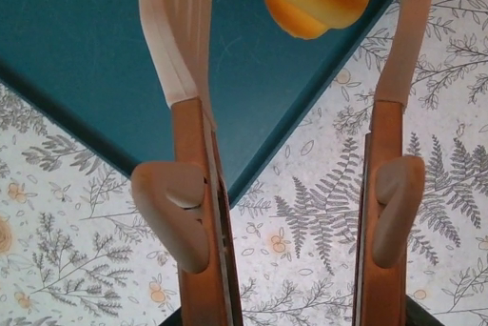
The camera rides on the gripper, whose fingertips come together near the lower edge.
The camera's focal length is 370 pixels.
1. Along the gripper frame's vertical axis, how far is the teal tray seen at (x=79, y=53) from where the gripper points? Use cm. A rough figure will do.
up 4
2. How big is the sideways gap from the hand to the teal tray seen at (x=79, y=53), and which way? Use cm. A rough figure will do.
left 14
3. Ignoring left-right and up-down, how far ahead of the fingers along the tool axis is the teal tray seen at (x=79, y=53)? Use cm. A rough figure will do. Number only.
18
